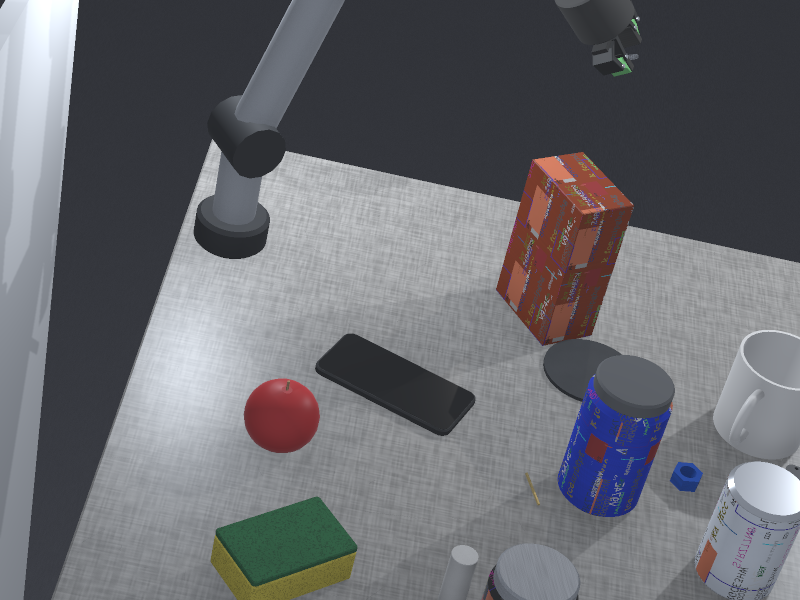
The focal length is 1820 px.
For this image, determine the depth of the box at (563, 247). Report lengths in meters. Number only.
1.80
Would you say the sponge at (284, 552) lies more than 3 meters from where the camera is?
no
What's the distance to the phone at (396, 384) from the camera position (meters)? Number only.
1.76
